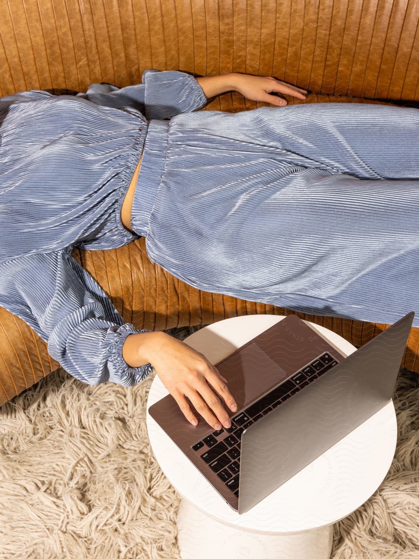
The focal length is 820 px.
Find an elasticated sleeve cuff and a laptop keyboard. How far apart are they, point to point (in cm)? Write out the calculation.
Elasticated sleeve cuff: at (119, 360), depth ≈ 117.4 cm
Laptop keyboard: at (231, 436), depth ≈ 109.9 cm
Offset across the image ≈ 18.4 cm
Depth offset = 117.4 − 109.9 = 7.5 cm
Straight-line distance = √(offset across the image² + depth offset²) = √(18.4² + 7.5²) = 19.9 cm
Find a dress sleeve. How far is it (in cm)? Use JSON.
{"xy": [152, 94], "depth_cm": 149.2}
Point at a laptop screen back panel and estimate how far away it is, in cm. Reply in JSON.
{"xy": [321, 415], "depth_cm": 100.6}
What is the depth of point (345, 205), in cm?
118.8
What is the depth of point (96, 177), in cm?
128.9
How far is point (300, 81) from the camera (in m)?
1.637
